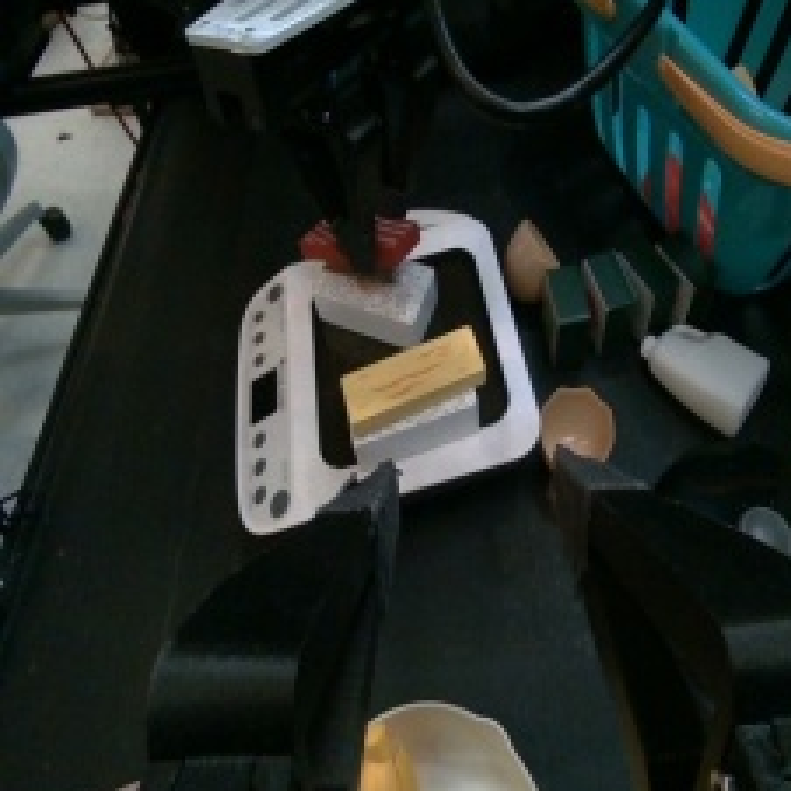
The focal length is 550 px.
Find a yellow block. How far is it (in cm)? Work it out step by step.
Pixel: (411, 379)
Edges: (347, 408), (479, 353)
Size in the image = √((479 - 347)² + (408 - 353)²) = 143 px
Real size ≈ 7.5 cm
Depth = focal length · real size / size in the image = 550 · 7.5 / 143 = 28.8 cm
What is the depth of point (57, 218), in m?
1.900
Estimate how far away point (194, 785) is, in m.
0.069
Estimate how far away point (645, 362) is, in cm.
36.0
